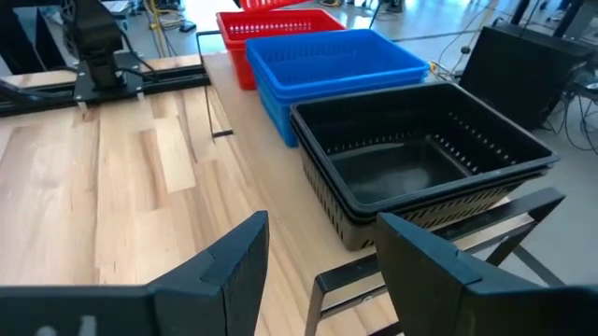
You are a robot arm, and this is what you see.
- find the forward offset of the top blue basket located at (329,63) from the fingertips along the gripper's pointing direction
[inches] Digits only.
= 11.2
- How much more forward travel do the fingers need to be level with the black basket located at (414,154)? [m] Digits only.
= 0.170
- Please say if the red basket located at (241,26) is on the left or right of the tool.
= left
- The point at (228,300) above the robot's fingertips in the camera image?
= no
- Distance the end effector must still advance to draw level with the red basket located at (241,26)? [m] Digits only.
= 0.368
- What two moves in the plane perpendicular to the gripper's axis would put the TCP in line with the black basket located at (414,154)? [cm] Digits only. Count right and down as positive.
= [9.7, 2.9]
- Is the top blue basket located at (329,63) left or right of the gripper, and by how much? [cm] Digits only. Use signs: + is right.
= 2.7
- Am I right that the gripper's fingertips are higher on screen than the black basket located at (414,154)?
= no
